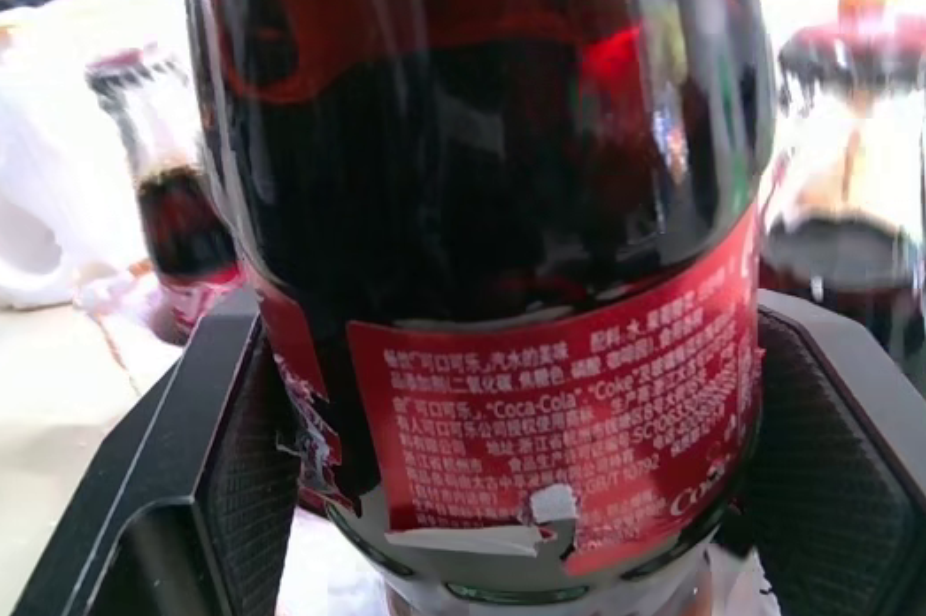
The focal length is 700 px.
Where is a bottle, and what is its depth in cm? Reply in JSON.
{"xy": [521, 323], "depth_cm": 5.2}
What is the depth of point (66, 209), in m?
0.427
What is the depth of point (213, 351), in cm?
7.1
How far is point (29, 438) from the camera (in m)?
0.364
